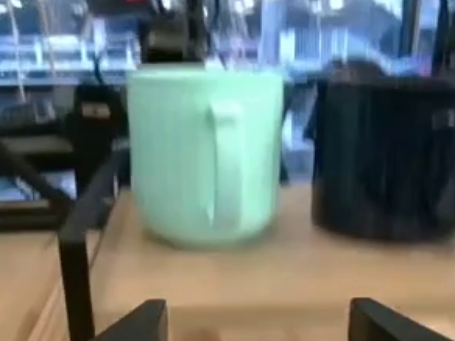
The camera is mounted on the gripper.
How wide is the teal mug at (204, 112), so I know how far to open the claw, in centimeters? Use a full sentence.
The breadth of the teal mug at (204, 112) is about 7.9cm.
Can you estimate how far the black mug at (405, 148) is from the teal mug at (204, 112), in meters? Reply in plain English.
Straight-line distance, the teal mug at (204, 112) to the black mug at (405, 148): 0.104m.
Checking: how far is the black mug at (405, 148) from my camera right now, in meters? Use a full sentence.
Relative to the camera, the black mug at (405, 148) sits at a depth of 0.256m.
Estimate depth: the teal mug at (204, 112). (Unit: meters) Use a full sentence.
The depth of the teal mug at (204, 112) is 0.237m.
